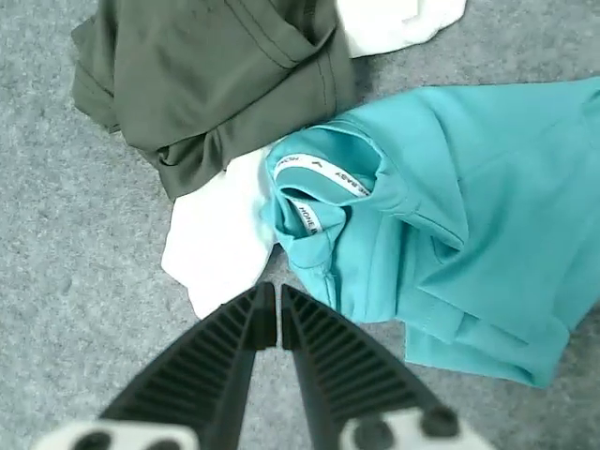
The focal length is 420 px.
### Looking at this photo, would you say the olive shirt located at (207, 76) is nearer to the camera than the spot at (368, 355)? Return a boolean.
false

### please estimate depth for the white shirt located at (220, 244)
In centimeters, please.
Somewhere near 24.7 centimeters.

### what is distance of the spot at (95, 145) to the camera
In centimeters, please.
28.8 centimeters.

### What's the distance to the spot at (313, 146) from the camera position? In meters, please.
0.222 meters or so.

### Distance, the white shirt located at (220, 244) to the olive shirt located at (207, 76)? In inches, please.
Roughly 3.6 inches.

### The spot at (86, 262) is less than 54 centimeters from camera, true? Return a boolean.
true

